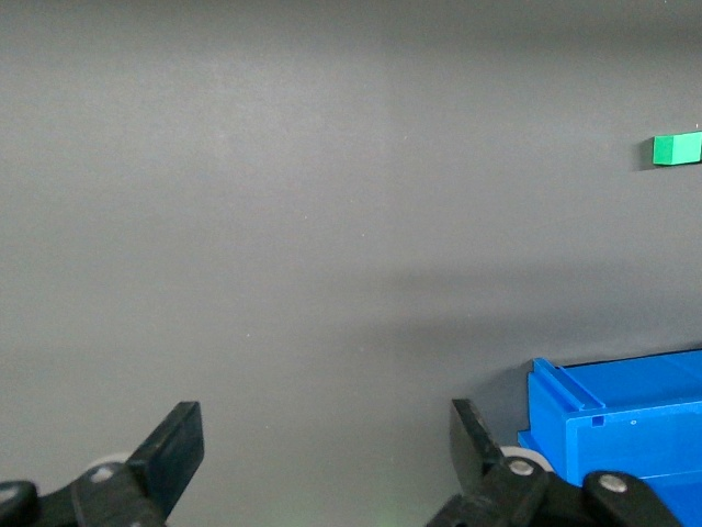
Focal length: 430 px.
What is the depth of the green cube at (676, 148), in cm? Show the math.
Real span ≈ 3.5 cm
Edge pixels: (675, 135), (679, 163)
Span in pixels = √((679 − 675)² + (163 − 135)²) = 28 px
Distance = focal length × real span ÷ span in pixels = 430 × 3.5 ÷ 28 = 53.8 cm
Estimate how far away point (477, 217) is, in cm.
56.5
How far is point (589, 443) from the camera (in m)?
0.639
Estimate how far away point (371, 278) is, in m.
0.580
